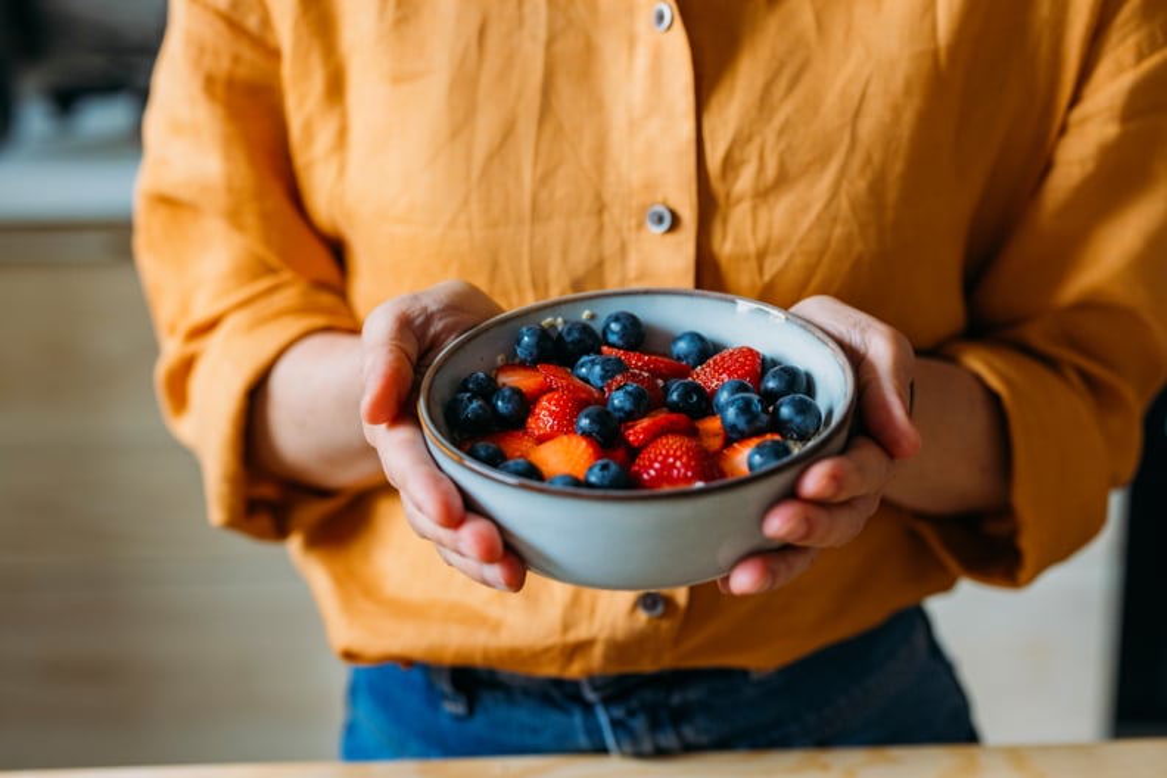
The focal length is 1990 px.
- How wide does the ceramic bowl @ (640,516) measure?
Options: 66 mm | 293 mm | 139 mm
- 139 mm
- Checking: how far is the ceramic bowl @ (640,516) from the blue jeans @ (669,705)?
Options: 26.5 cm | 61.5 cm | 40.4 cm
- 26.5 cm
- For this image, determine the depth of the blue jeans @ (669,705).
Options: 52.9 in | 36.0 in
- 36.0 in
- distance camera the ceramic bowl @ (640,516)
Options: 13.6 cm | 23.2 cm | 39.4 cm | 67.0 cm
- 67.0 cm
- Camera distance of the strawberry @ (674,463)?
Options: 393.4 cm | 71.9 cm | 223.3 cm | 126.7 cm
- 71.9 cm
